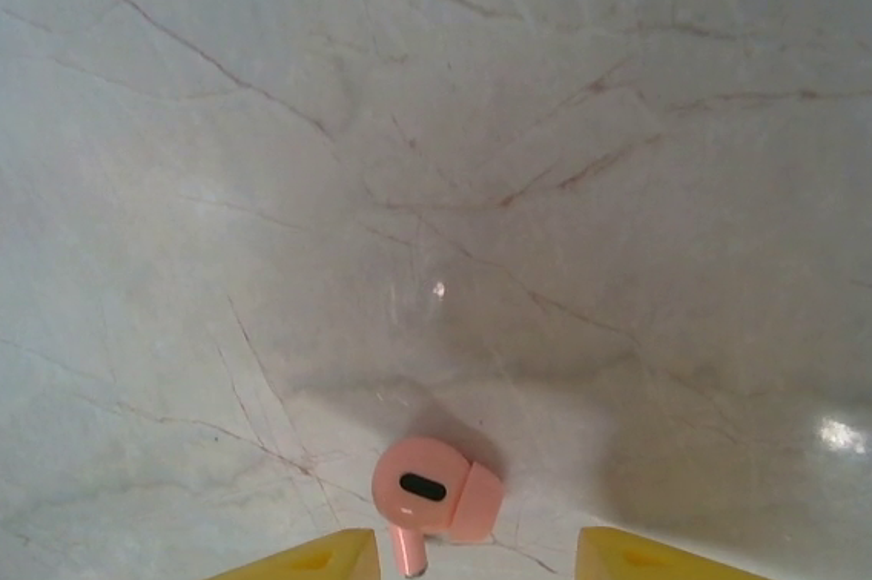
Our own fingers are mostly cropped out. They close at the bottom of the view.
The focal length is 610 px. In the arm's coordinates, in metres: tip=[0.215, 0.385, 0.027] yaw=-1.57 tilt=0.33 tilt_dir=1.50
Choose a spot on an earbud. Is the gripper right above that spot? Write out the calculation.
Earbud: pixel (430, 491)
Going straight down, the gripper lands at: (488, 529)
Offset right in the image ≈ -0.008 m
Offset up in the image ≈ 0.007 m
Image right, in the arm's axes = (cos(yaw), sin(yaw)) = (cos(-1.57), sin(-1.57)) = (0.001, -1.000)
Image up, in the arm's axes = (-sin(yaw), cos(yaw)) = (1.000, 0.001)
Move = offset right * image right + offset up * image up = -0.008 * (0.001, -1.000) + 0.007 * (1.000, 0.001) = (0.007, 0.008) m
Goal = tip + move = (0.215, 0.385) + (0.007, 0.008) = (0.222, 0.393) m
Length of the move = sqrt(0.007^2 + 0.008^2) = 0.011 m
Lined up (within 0.02 m)? 0.011 < 0.02, so yes
